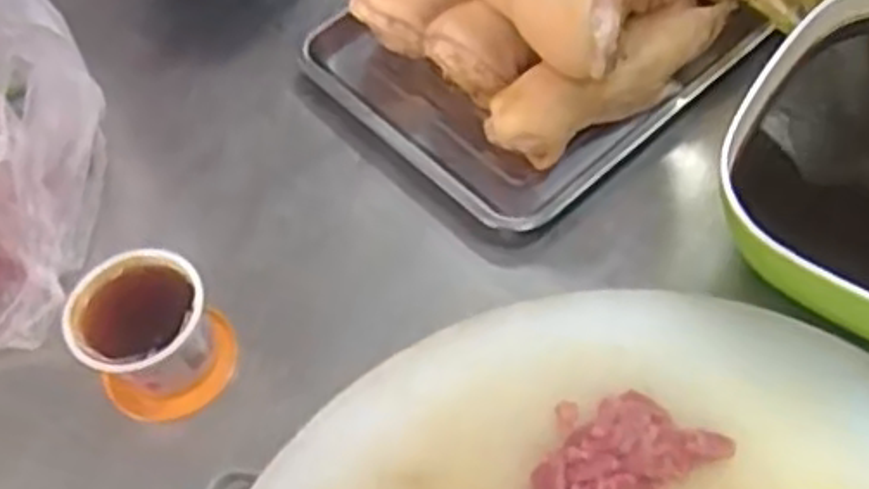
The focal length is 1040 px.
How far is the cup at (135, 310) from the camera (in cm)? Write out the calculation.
Edges: (62, 318), (204, 318)
Real size: about 8.7 cm
Size in the image = 204 - 62 = 142 px
Distance from the camera = focal length * real size / size in the image = 1040 * 8.7 / 142 = 63.7 cm
